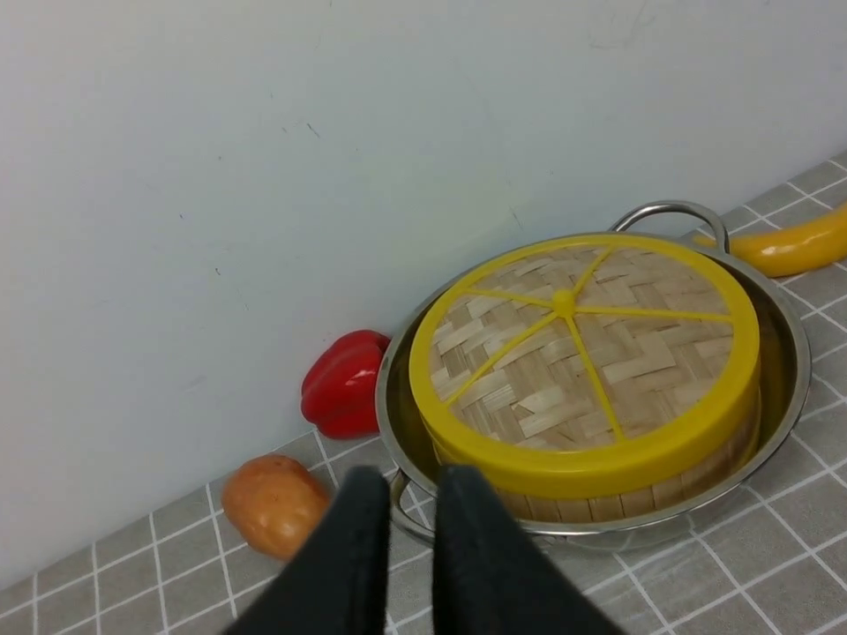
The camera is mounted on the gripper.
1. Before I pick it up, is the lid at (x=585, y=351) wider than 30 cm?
Nope
